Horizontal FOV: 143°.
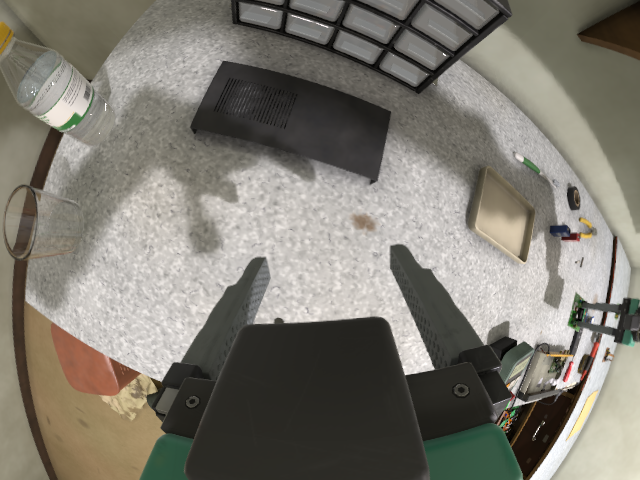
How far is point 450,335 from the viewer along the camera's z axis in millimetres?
78

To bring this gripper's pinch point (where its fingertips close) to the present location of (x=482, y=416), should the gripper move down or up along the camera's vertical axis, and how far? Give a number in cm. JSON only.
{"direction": "down", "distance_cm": 2.4}

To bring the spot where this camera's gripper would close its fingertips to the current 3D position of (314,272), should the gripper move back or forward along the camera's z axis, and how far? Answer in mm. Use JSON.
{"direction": "forward", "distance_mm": 120}

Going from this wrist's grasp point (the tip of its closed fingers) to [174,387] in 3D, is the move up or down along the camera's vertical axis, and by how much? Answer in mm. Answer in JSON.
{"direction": "down", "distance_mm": 33}

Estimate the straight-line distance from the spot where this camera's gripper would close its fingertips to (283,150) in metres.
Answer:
0.153

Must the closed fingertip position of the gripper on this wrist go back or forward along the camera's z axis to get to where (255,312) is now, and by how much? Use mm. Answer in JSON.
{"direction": "back", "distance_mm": 36}

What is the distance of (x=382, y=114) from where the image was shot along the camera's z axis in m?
0.287

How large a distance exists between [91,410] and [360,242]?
1.685m

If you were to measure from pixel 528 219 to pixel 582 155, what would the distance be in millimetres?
339

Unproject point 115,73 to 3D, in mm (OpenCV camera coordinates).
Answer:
(-296, -241, 229)

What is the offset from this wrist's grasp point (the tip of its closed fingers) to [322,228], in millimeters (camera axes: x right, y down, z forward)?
(-3, -28, 122)

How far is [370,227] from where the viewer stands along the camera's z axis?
11.91 inches

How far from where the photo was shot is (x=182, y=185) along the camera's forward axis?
0.257 meters

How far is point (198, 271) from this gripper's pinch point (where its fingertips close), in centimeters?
16.9

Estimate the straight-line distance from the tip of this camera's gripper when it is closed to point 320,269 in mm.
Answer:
123

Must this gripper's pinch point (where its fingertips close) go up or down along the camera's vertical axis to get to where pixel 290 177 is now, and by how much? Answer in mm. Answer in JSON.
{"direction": "up", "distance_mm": 86}

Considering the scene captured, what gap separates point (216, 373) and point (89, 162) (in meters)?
0.337

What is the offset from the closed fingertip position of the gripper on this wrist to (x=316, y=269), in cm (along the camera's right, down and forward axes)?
(-1.0, 1.9, 12.1)

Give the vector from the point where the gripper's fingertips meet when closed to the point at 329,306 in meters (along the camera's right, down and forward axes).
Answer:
(0.005, 0.063, 0.123)

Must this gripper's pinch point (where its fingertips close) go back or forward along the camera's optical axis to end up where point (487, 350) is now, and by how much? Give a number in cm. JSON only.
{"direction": "back", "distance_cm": 10.2}
